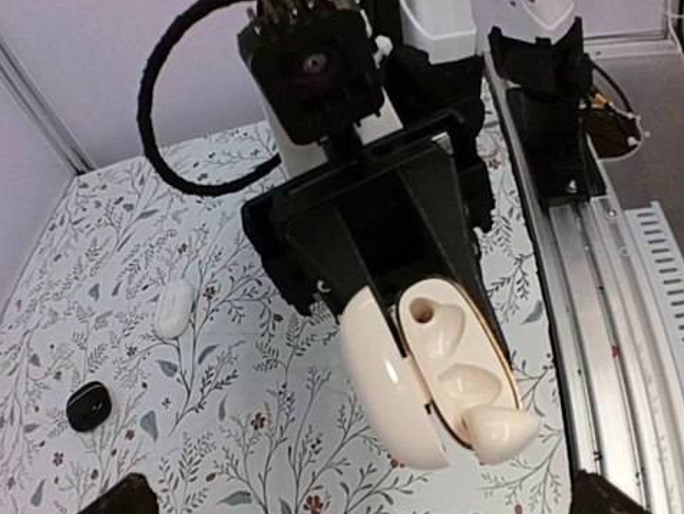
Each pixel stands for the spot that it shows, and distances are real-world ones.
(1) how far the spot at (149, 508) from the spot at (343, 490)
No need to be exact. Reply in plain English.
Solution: 268 mm or so.
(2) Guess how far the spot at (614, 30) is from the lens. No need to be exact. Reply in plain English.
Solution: Its depth is about 572 mm.
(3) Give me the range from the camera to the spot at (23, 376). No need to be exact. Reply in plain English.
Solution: Depth: 509 mm.
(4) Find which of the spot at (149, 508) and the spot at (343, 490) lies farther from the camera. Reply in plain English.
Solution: I'd go with the spot at (343, 490).
